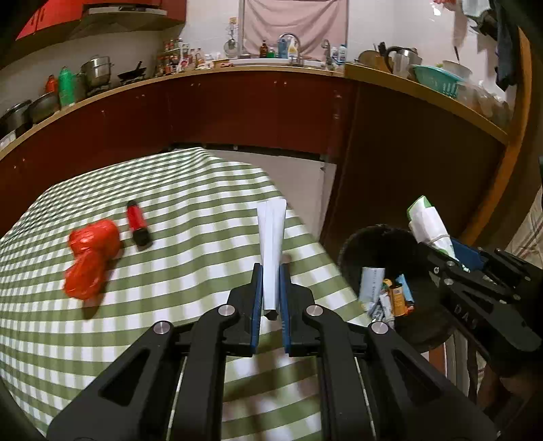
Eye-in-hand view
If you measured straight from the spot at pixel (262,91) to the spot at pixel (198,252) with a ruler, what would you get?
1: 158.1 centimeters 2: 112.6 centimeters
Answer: 1
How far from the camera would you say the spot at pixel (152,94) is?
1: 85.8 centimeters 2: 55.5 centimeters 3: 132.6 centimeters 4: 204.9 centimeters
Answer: 3
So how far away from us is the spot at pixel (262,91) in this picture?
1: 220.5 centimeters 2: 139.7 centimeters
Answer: 2
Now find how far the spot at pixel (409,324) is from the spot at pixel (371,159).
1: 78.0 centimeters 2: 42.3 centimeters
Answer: 2
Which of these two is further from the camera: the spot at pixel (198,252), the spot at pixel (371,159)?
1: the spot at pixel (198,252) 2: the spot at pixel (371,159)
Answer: 2
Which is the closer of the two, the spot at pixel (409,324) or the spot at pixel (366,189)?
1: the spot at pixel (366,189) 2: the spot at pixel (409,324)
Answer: 2
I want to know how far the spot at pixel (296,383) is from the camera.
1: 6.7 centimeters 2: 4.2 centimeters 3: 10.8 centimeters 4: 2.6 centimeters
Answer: 3
